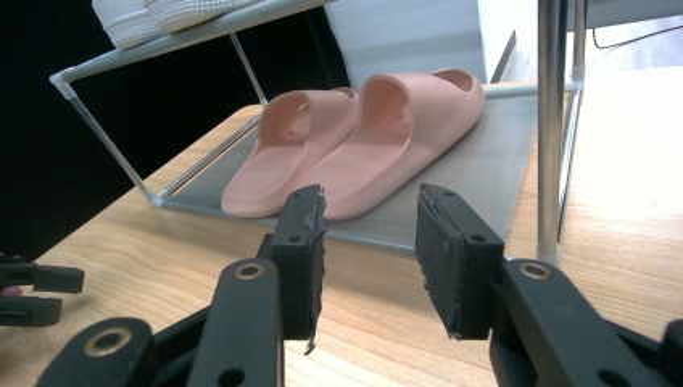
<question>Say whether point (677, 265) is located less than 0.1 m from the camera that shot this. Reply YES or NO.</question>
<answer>NO.</answer>
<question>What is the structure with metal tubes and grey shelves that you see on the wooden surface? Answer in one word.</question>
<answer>Rack</answer>
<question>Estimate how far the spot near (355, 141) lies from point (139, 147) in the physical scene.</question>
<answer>Around 1.084 m.</answer>
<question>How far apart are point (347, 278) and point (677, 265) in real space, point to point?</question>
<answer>Around 0.202 m.</answer>
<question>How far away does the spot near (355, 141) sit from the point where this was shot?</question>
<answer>Around 0.372 m.</answer>
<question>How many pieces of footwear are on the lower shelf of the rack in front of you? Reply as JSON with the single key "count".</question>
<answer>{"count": 2}</answer>
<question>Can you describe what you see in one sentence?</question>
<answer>My open black gripper is in front of a metal-framed shoe rack on a light wooden surface, with a pair of pink slippers on its lower shelf and white shoes partly visible above.</answer>
